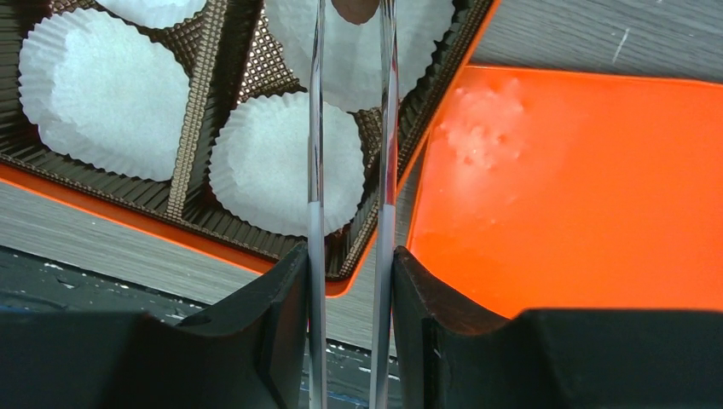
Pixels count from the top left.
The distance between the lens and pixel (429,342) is 7.0 cm.
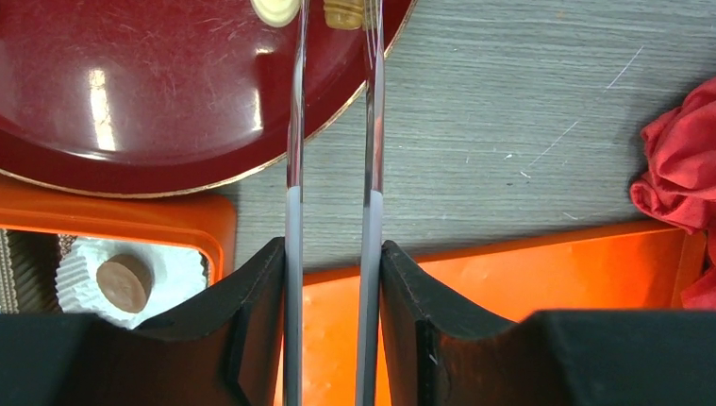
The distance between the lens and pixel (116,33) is 19.9 cm.
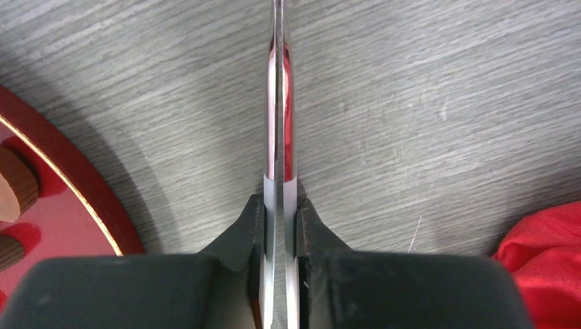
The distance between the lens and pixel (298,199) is 15.0 cm.
